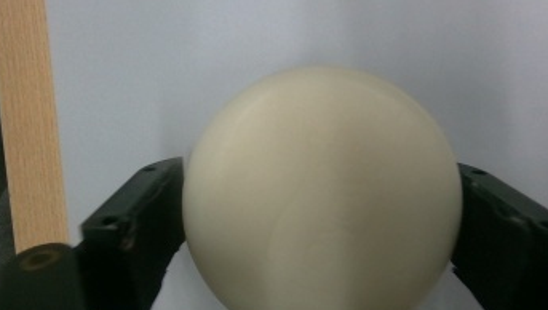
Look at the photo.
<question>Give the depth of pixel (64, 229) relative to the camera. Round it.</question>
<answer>5 inches.</answer>
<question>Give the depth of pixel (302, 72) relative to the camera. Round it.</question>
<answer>3 inches.</answer>
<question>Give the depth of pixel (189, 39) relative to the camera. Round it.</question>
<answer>4 inches.</answer>
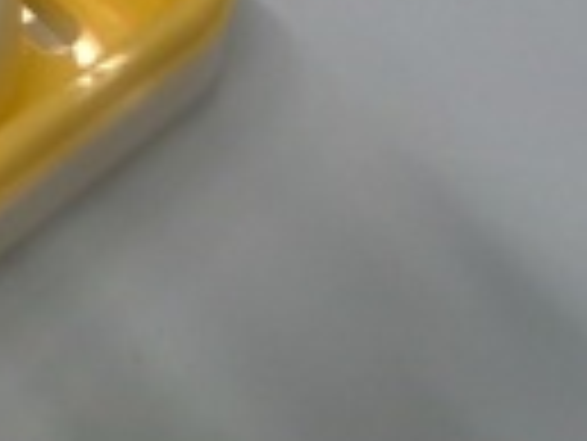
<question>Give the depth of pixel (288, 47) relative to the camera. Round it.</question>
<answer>9 inches.</answer>
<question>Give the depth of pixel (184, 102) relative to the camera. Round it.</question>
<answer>8 inches.</answer>
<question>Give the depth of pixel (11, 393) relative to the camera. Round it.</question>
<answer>7 inches.</answer>
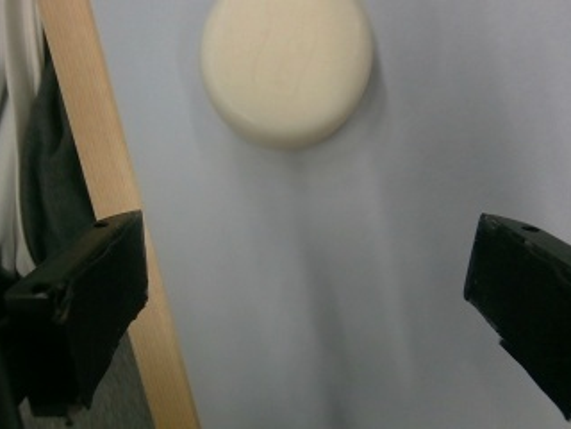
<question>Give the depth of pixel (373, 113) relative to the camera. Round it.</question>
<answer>7 inches.</answer>
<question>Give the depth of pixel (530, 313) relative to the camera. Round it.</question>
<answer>3 inches.</answer>
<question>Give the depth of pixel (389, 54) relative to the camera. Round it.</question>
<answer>7 inches.</answer>
